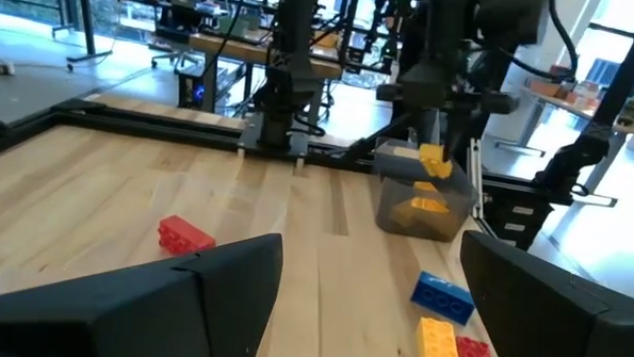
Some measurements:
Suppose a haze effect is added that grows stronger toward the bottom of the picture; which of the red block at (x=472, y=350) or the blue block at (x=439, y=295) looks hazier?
The red block.

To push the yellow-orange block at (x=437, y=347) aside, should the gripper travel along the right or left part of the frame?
Right.

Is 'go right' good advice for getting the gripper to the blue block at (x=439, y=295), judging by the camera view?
Yes.

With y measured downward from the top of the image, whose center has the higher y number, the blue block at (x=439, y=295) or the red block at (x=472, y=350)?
The red block.

